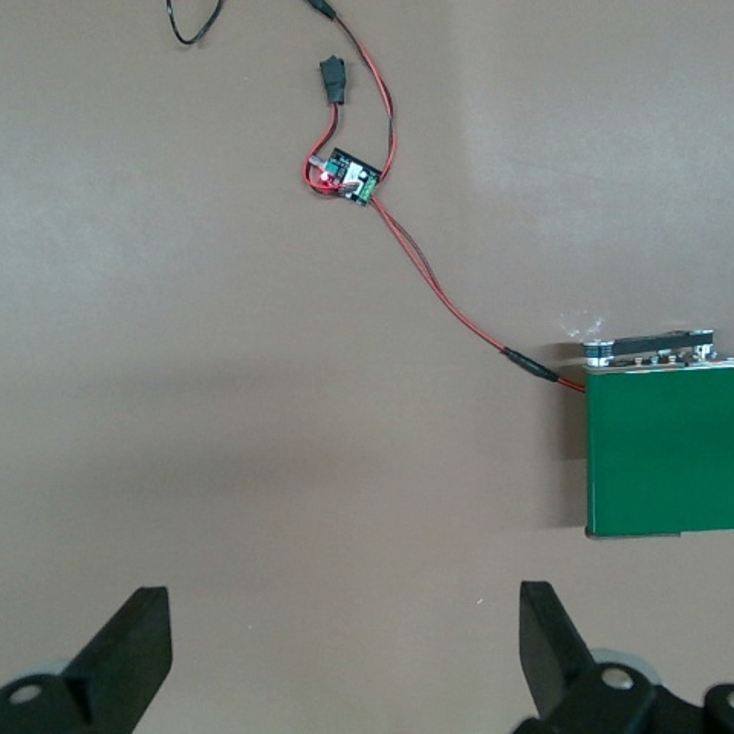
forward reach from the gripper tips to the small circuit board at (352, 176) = 16 inches.
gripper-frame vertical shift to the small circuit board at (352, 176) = Up: 8 inches.
